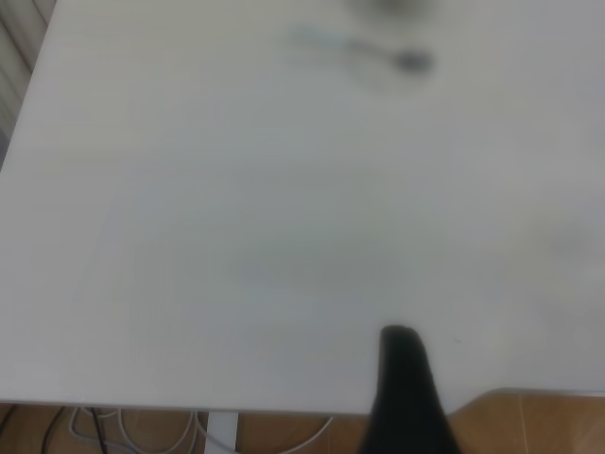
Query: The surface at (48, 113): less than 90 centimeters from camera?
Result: yep
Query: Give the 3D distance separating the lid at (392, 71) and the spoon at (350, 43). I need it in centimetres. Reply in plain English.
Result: Straight-line distance, the lid at (392, 71) to the spoon at (350, 43): 5.6 centimeters.
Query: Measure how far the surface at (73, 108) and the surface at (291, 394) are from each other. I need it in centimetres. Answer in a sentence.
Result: The surface at (73, 108) and the surface at (291, 394) are 35.1 centimeters apart.
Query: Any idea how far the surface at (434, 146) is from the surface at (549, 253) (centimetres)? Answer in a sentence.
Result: The surface at (549, 253) lies at a distance from the surface at (434, 146) of about 14.3 centimeters.
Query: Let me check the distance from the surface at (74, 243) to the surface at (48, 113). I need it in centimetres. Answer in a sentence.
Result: The Euclidean distance from the surface at (74, 243) to the surface at (48, 113) measures 14.7 centimeters.
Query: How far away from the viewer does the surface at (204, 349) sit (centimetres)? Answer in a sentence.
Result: The distance from the camera to the surface at (204, 349) is 47.1 centimeters.
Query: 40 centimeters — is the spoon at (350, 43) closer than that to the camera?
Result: nope
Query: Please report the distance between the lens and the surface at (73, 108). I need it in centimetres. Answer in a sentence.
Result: The surface at (73, 108) appears at a camera distance of 57.3 centimeters.
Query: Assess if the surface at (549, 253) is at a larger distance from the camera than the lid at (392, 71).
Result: nope
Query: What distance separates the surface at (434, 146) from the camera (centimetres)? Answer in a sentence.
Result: The depth of the surface at (434, 146) is 55.3 centimeters.
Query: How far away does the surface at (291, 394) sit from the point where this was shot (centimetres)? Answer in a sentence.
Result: By my estimate, the surface at (291, 394) is 45.6 centimeters from the camera.
